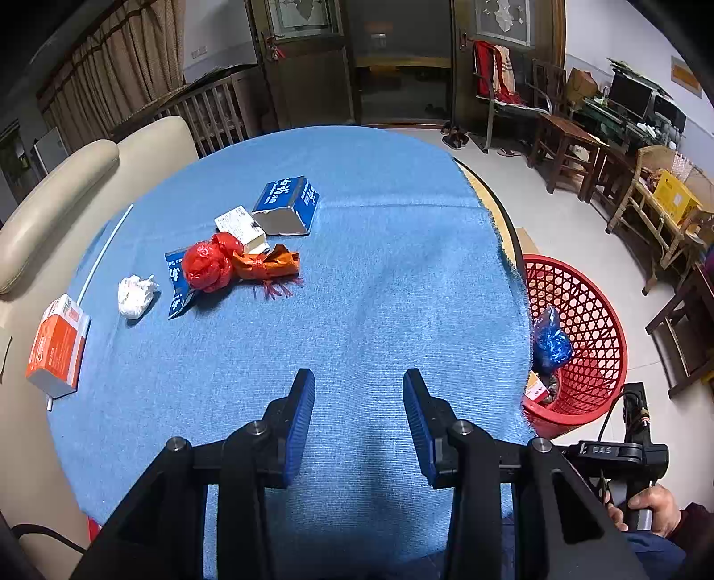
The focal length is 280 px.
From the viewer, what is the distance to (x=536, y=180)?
1.458 m

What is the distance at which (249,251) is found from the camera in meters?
0.309

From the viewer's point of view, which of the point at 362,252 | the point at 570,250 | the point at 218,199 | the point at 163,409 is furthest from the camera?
the point at 570,250

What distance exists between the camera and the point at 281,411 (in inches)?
3.28

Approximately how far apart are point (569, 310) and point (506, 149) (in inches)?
83.42

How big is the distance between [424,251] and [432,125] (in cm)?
247.8

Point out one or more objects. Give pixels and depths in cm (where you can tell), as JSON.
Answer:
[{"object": "white tissue", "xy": [136, 295], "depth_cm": 26.1}, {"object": "blue tablecloth", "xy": [379, 290], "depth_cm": 26.0}, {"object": "basket", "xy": [598, 339]}, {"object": "beige sofa", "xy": [54, 188]}, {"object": "blue carton", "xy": [286, 205], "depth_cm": 29.7}, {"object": "orange wrapper", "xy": [268, 263], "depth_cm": 26.3}]

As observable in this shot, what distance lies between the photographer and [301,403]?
9.1 cm

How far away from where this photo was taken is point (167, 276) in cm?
31.5

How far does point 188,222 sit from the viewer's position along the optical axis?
39.1 cm

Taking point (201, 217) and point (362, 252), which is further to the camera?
point (201, 217)

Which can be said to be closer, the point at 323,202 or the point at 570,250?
the point at 323,202

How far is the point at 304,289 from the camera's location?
27.1 cm

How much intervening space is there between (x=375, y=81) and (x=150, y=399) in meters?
2.736

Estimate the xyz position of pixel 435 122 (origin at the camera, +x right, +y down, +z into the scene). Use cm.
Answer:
(74.0, -171.9, 206.5)

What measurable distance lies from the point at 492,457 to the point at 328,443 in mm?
143

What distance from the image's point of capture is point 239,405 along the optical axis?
0.669 feet

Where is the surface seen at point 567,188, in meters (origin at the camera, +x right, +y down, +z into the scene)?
(1.527, -0.843, 1.398)
